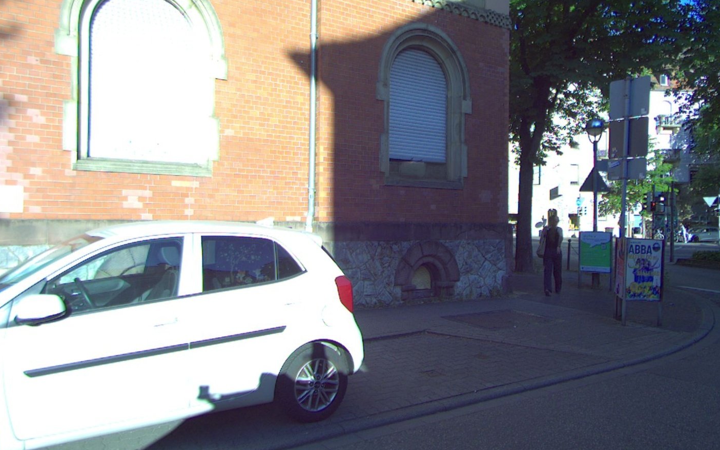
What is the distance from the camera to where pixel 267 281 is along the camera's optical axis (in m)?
3.74

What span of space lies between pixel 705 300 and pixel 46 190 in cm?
1154

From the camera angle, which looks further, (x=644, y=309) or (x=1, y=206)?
(x=644, y=309)

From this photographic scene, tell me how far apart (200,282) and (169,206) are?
12.4ft

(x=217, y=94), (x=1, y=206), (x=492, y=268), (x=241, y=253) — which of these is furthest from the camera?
(x=492, y=268)

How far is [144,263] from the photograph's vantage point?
446cm

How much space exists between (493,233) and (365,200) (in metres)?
3.03

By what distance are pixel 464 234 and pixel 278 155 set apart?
12.7ft

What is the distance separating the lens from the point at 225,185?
7.29 meters

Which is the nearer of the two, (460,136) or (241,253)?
(241,253)

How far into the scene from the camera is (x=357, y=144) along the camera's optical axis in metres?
8.32

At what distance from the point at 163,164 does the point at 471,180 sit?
566cm

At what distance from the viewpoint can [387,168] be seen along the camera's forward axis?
8.96m

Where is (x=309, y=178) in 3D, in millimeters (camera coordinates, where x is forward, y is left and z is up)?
(7991, 815, 720)

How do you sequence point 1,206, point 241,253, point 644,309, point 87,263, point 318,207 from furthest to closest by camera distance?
point 644,309
point 318,207
point 1,206
point 241,253
point 87,263

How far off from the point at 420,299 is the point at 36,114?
639 cm

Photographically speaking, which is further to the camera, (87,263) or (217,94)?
(217,94)

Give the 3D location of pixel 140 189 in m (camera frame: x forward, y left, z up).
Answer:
(6.67, 2.96, 0.46)

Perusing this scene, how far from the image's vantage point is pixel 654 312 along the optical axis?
7.92 meters

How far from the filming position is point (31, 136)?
594 cm

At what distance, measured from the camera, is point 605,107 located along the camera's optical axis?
27.3ft

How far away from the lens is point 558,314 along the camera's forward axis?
8061 millimetres

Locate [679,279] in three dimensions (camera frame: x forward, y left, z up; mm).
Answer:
(13611, -8324, -1364)
